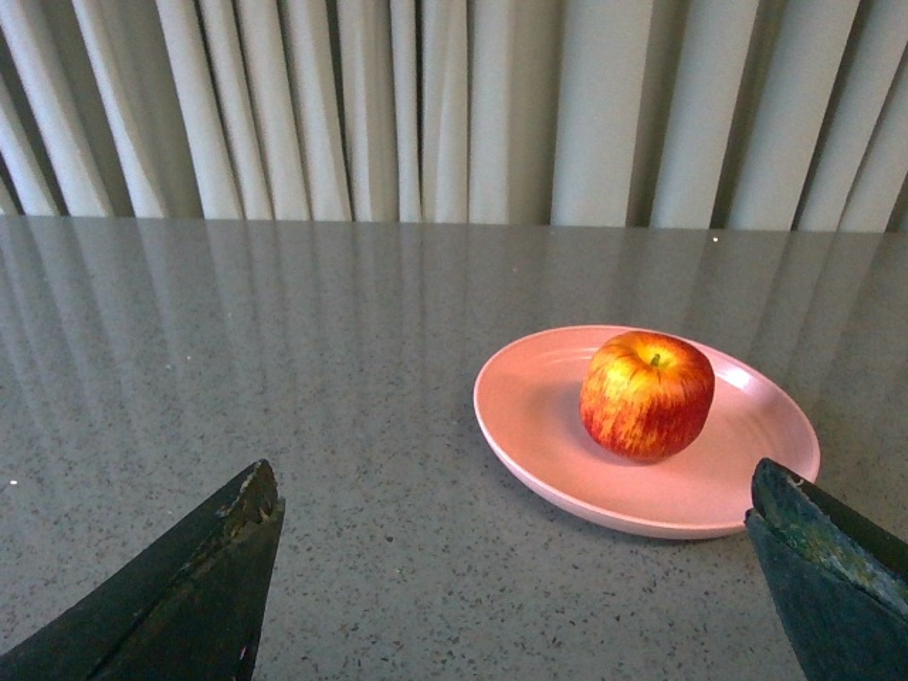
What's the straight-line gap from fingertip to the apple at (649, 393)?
0.210 m

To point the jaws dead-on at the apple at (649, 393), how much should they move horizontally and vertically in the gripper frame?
0.092 m right and 0.096 m down

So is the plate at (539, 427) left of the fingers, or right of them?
right

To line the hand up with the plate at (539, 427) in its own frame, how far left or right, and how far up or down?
0.045 m right and 0.149 m down

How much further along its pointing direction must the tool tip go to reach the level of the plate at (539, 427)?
0.203 m

